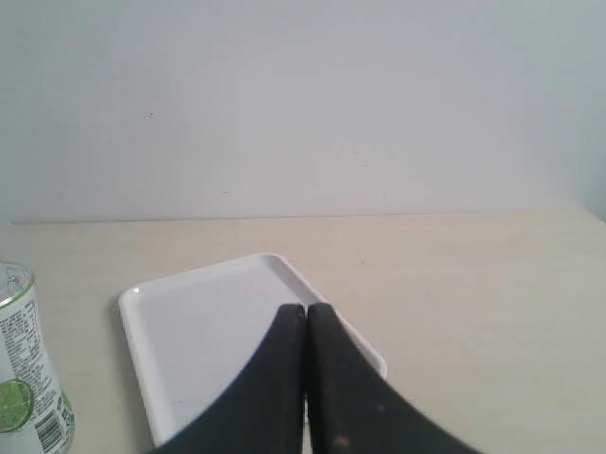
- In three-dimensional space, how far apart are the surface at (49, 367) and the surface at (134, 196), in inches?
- 15.9 inches
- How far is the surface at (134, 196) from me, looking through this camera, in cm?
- 68.7 centimeters
